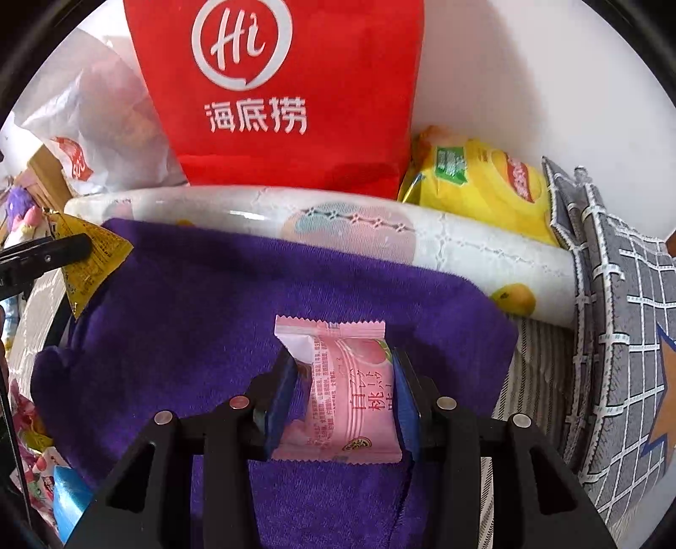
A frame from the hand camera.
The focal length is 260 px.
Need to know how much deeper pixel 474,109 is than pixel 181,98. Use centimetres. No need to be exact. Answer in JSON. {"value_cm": 5}
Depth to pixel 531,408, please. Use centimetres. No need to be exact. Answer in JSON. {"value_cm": 13}
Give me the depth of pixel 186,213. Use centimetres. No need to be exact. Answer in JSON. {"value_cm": 17}
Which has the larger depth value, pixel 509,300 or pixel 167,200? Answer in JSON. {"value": "pixel 167,200"}
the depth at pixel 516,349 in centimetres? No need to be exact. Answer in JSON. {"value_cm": 15}
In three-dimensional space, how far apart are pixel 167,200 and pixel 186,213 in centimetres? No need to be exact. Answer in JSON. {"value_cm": 3}
